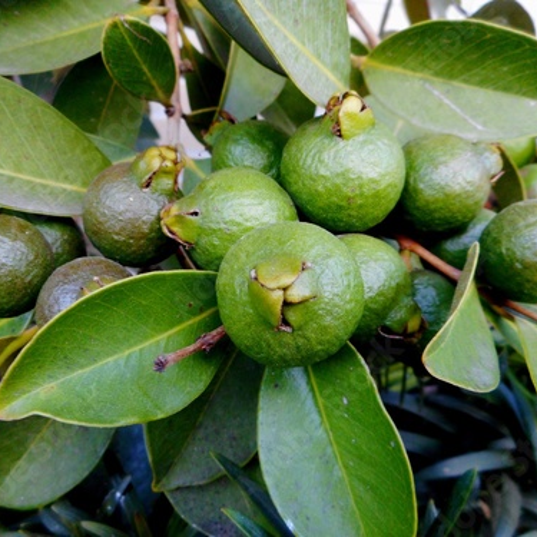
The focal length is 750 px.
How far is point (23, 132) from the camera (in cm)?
19.0
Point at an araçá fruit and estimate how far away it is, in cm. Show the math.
Location: (289, 294)
Edges: (216, 295), (363, 292)
Size in the image = √((363 - 216)² + (295 - 292)²) = 147 px
Actual size ≈ 2.9 cm
Depth = focal length × actual size / size in the image = 750 × 2.9 / 147 = 14.8 cm
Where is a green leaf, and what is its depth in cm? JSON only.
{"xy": [118, 354], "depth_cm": 16.0}
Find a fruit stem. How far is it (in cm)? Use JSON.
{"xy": [483, 292], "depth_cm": 19.6}
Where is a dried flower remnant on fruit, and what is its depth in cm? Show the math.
Location: (281, 289)
Edges: (265, 318), (297, 259)
Size in the image = √((297 - 265)² + (318 - 259)²) = 67 px
Actual size ≈ 1.2 cm
Depth = focal length × actual size / size in the image = 750 × 1.2 / 67 = 13.4 cm
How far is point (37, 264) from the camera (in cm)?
17.7
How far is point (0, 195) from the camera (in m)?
0.18
